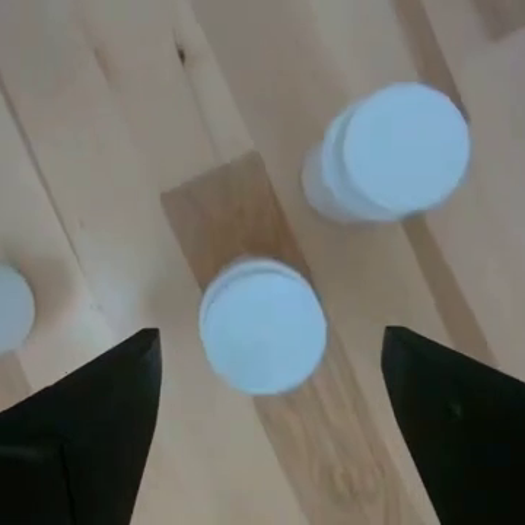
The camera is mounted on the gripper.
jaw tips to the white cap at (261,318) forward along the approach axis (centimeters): 2.5
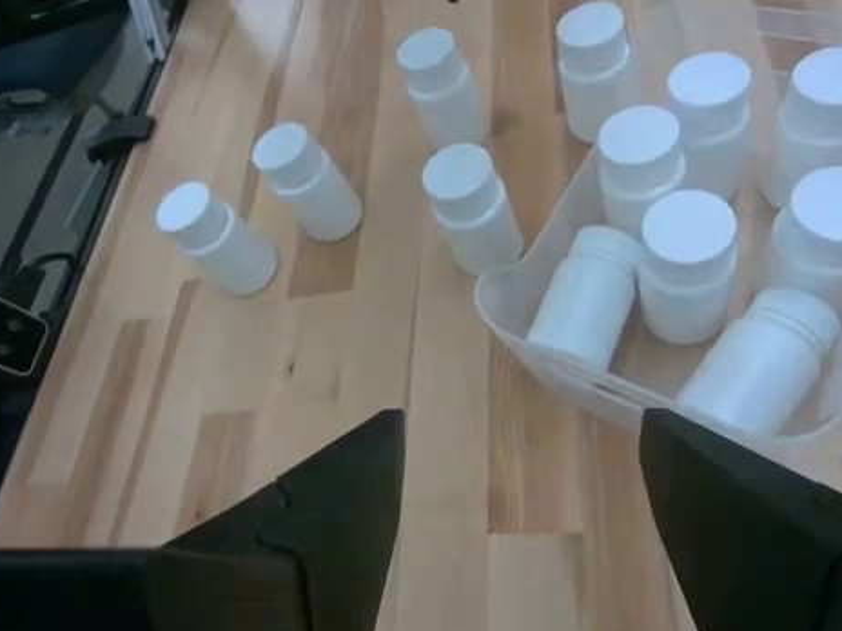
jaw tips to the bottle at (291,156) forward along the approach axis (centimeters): 24.6
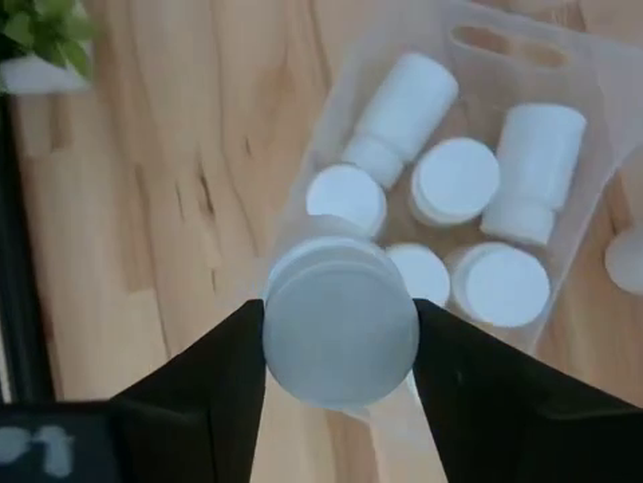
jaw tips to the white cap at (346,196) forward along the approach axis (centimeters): 10.9
